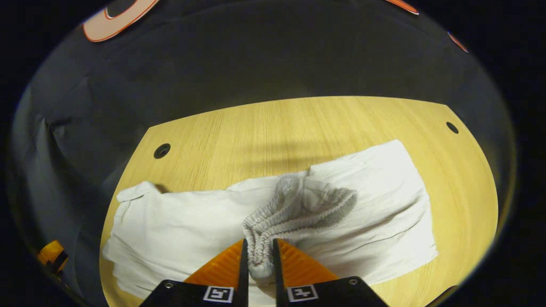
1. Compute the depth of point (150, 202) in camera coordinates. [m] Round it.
0.25 m
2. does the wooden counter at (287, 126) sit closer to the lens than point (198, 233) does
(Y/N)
N
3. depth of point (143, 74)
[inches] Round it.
12 in
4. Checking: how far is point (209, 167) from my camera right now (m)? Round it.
0.33 m
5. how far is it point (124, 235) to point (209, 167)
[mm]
259 mm
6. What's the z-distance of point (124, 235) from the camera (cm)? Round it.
21 cm
